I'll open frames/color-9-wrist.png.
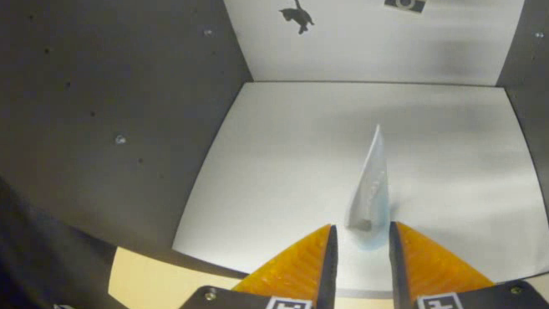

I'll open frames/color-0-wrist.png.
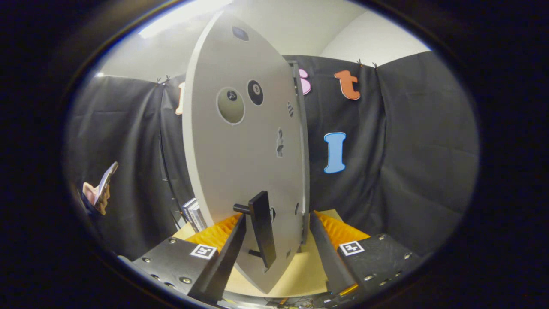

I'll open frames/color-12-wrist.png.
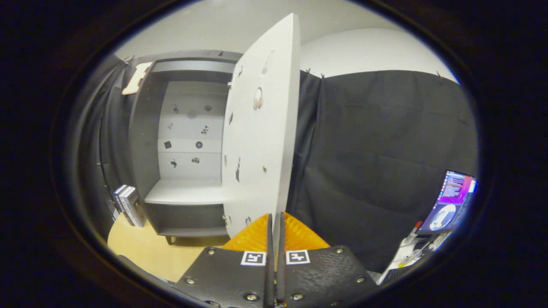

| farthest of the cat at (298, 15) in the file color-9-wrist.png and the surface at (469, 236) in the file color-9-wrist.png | The cat at (298, 15) in the file color-9-wrist.png |
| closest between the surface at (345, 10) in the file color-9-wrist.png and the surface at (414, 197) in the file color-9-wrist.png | The surface at (414, 197) in the file color-9-wrist.png |
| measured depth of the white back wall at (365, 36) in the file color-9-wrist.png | 27.5 centimeters |
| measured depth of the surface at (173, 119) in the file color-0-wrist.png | 69.1 centimeters |
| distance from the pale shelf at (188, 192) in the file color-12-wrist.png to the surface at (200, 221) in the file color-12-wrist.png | 20.1 centimeters |
